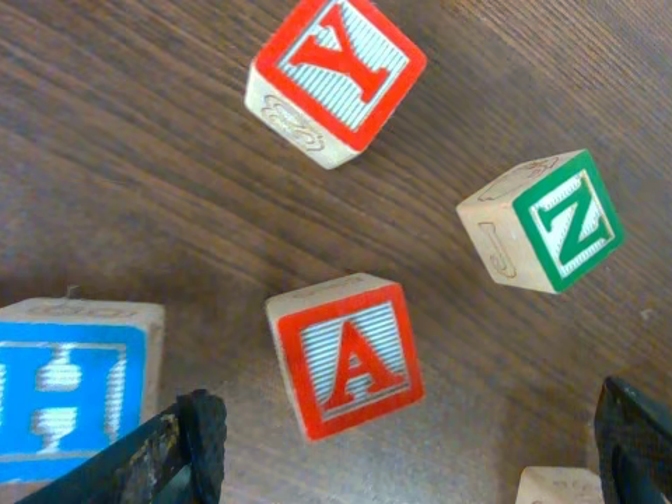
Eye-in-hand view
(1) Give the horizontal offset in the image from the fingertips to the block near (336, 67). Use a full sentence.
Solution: The lateral offset of the block near (336, 67) from the gripper fingertips is 0.5 in to the left.
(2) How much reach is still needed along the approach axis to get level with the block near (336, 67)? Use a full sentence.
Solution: Only counting the approach direction, the block near (336, 67) is forward of the fingertip plane by 1.5 in.
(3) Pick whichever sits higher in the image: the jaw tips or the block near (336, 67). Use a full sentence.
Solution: The block near (336, 67) is higher in the image.
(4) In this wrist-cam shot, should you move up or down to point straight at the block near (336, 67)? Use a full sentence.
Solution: From the wrist cam's viewpoint, getting the tool on the block near (336, 67) means going up.
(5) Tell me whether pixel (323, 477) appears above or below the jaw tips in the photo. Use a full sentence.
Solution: Pixel (323, 477) appears below the jaw tips in the photo.
